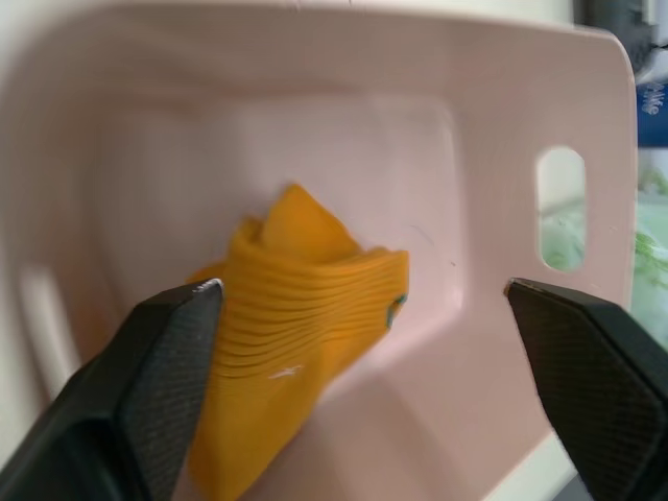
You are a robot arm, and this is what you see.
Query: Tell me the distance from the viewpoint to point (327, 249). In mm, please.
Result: Around 167 millimetres
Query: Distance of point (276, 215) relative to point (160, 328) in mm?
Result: Around 91 millimetres
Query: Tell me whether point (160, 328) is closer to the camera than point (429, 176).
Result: Yes
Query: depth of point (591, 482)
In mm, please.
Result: Around 71 millimetres
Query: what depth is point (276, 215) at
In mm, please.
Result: Around 154 millimetres
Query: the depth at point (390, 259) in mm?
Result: Around 176 millimetres
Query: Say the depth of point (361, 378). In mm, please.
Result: Around 219 millimetres
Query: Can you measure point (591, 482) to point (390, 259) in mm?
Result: Around 113 millimetres
